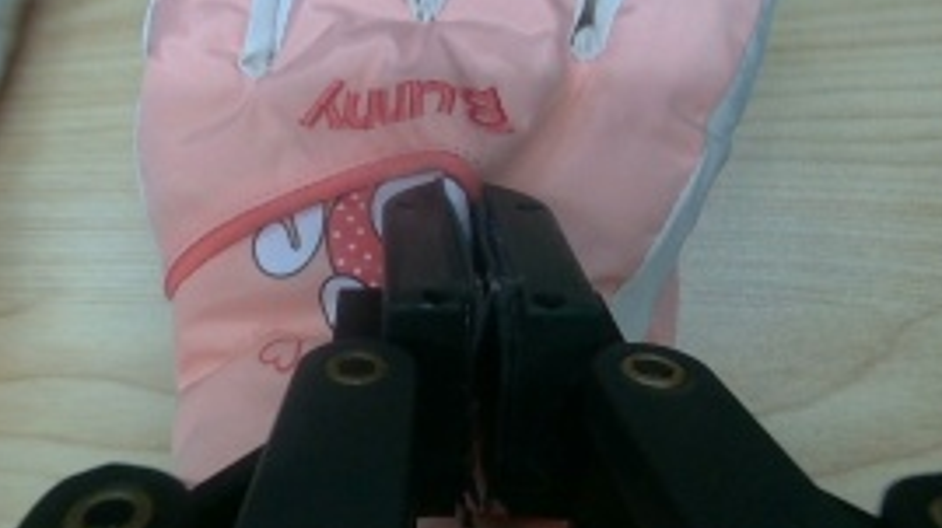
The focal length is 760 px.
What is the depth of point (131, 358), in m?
0.166
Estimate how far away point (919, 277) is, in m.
0.155
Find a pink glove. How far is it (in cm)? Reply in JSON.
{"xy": [397, 36], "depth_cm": 13.2}
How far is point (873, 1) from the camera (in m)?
0.185
